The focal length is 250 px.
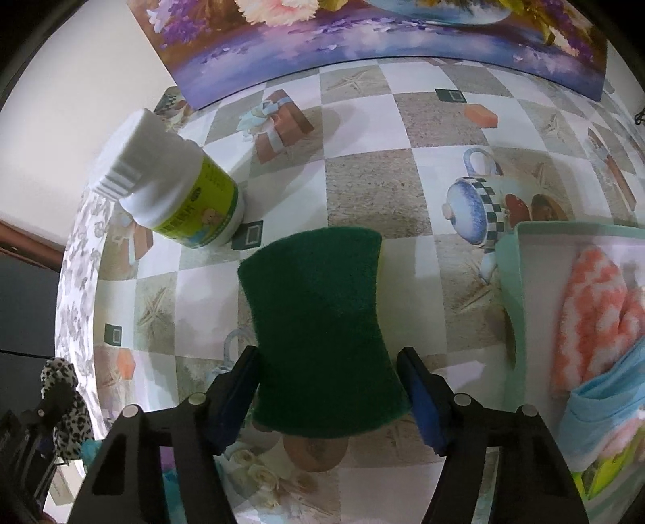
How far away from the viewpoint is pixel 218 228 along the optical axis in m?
0.143

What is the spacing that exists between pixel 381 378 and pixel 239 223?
0.132m

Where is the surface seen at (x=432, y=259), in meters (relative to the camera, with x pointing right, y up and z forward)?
(0.058, 0.013, 0.128)

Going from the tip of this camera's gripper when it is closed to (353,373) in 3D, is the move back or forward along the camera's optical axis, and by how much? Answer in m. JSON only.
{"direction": "back", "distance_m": 0.031}

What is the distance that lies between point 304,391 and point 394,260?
83mm

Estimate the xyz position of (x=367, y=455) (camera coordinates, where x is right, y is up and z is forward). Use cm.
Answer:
(2.3, -9.6, 11.4)

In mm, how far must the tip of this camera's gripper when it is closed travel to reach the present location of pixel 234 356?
63

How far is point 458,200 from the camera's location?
0.130 m

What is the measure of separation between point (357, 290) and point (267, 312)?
4.3 centimetres

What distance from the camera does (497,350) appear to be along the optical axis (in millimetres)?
109

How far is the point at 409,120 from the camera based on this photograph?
14.8cm

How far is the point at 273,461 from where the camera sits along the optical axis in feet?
0.409

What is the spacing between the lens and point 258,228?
15.9 cm

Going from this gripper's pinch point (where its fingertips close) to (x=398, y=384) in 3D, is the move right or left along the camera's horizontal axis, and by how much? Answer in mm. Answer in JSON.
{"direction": "right", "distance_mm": 29}

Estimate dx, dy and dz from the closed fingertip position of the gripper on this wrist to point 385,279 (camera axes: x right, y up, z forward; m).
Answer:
(0.031, 0.039, 0.003)

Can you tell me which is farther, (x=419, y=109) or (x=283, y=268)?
(x=419, y=109)

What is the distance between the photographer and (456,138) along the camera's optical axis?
0.137 m

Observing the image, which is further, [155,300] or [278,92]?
[278,92]

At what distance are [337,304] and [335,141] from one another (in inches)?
4.89

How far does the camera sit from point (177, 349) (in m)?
0.157

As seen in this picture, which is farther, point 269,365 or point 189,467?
point 269,365

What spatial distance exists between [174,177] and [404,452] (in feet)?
0.623

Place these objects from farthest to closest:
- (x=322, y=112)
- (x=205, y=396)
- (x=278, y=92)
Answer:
(x=278, y=92)
(x=322, y=112)
(x=205, y=396)

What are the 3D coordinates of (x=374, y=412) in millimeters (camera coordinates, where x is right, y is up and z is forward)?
(20, -53, 92)

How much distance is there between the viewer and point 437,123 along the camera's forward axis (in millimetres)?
142

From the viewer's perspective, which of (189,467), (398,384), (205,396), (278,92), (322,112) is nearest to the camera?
(189,467)

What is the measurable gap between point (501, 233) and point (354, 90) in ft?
0.554
